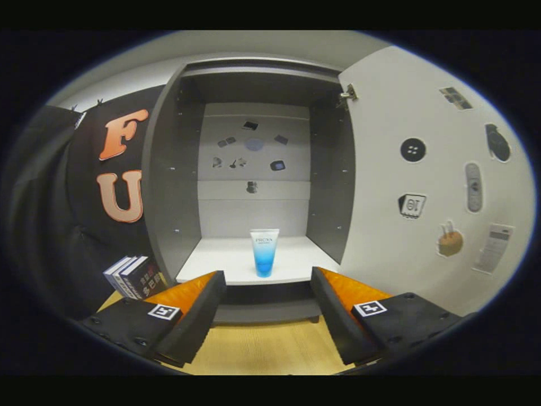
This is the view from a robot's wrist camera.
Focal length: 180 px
Q1. Estimate how far from the lens the tube @ (264, 252) is. A rough figure will do.
A1. 0.34 m

Q2. What's the depth of the surface at (285, 255) in this frame? A rough figure will do.
A2. 0.48 m

Q3. Estimate how far the tube @ (264, 252) lies from the surface at (165, 204) in the physical scene. A rough figure will do.
A3. 0.22 m

Q4. Along the viewing direction, how far away is the surface at (194, 228)? A rough figure will do.
A4. 0.50 m

